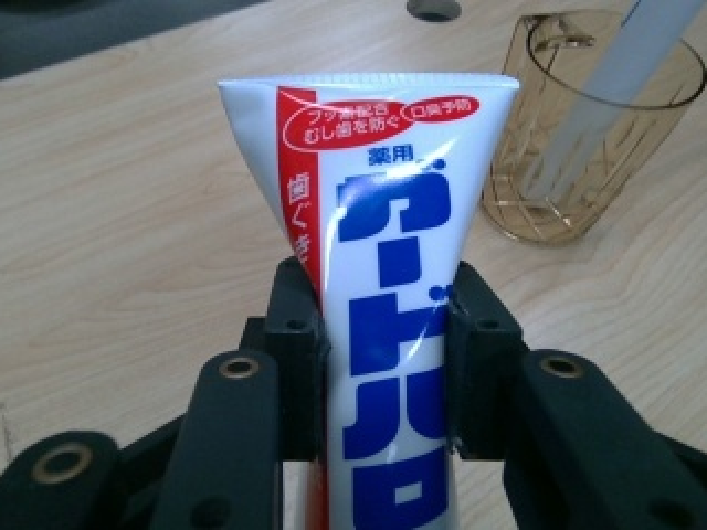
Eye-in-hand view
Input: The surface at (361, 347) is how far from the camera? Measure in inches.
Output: About 3.4 in
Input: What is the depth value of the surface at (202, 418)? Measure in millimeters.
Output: About 59 mm
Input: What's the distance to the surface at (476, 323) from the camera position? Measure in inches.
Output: About 3.1 in
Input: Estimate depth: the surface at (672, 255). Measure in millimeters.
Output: About 289 mm
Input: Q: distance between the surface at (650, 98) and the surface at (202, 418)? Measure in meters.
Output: About 0.266 m
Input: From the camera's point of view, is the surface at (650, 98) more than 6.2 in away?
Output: Yep
